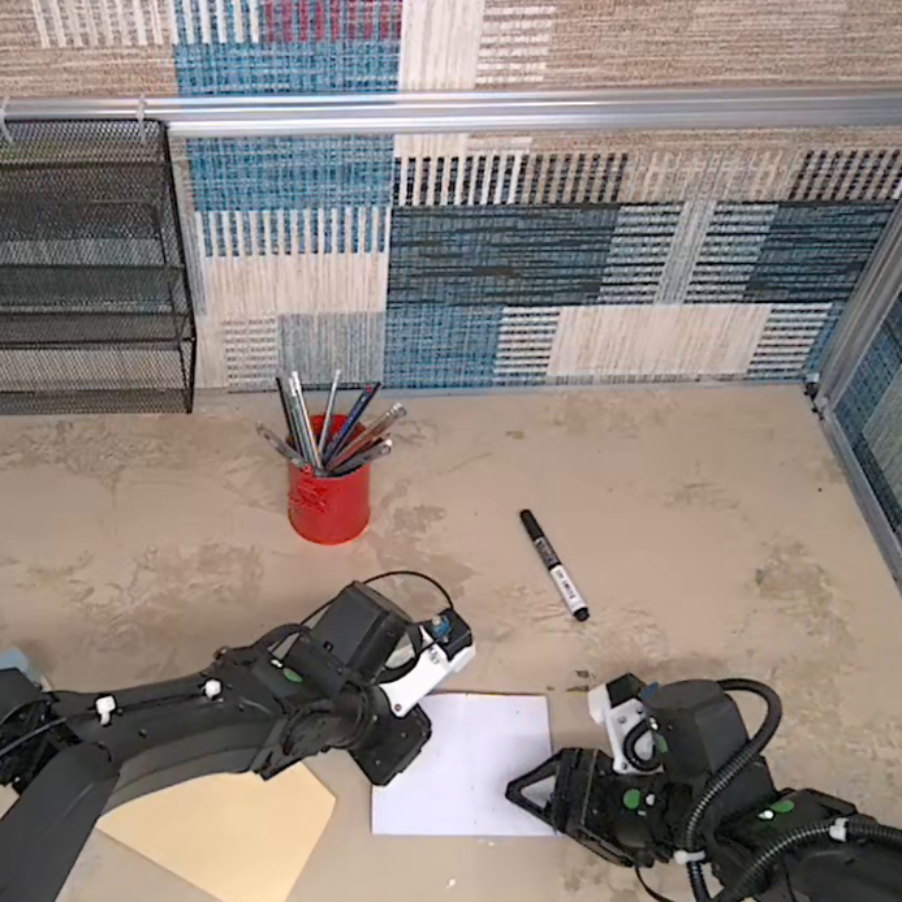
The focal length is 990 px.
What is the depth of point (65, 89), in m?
0.949
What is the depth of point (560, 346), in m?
1.228
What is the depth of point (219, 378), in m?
1.242
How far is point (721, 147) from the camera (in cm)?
102.1
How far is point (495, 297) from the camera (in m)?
1.161
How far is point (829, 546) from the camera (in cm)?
109.5
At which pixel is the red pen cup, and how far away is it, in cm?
(327, 505), 103.6 cm
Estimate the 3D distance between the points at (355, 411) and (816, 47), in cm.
55.6
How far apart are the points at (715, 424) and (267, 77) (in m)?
0.669
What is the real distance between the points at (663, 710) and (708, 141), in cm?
61.4
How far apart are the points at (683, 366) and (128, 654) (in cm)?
77.6
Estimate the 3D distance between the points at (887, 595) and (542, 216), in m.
0.548
